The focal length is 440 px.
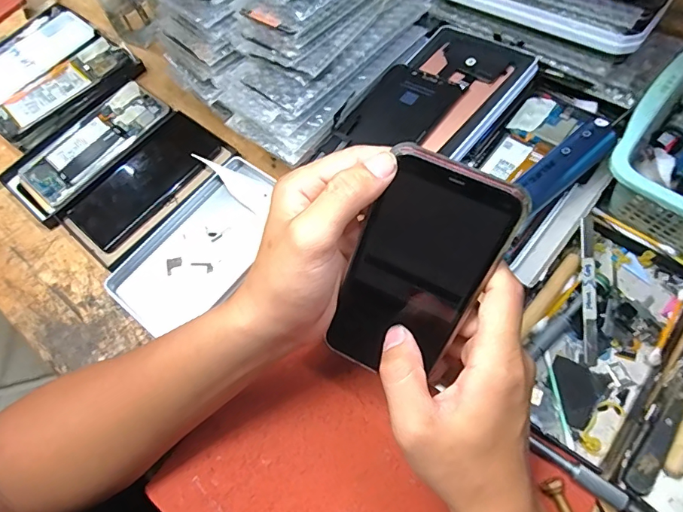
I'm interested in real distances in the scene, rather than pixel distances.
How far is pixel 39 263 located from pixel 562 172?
1.565 feet

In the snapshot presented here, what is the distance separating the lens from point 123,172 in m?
0.447

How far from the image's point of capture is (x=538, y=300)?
0.356 meters

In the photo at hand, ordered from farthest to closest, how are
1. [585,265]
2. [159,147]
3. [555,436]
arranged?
[159,147] → [585,265] → [555,436]

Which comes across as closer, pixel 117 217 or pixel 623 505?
pixel 623 505

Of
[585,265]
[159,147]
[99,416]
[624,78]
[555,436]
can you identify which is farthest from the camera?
[159,147]

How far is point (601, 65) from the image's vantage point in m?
0.385

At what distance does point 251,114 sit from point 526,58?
0.243 metres

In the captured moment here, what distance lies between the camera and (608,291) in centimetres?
35.8

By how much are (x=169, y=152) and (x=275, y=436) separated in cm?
30.1

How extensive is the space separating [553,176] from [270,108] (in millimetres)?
231

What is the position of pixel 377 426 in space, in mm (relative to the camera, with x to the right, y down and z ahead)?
(26, 128, 337)

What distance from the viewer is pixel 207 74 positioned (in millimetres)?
416

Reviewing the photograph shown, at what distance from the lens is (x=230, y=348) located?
26.1 cm

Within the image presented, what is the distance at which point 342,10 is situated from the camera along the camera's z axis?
14.18 inches

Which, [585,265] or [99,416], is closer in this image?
[99,416]

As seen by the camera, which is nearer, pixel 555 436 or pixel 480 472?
pixel 480 472

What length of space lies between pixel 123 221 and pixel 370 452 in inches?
12.22

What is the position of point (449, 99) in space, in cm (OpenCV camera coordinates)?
(9.3, -13.7, 39.6)

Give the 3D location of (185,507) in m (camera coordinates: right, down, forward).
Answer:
(-0.113, 0.182, 0.315)

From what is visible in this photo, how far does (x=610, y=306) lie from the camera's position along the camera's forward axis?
1.167ft

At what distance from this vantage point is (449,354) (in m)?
0.287

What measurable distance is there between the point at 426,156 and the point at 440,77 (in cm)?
20.5
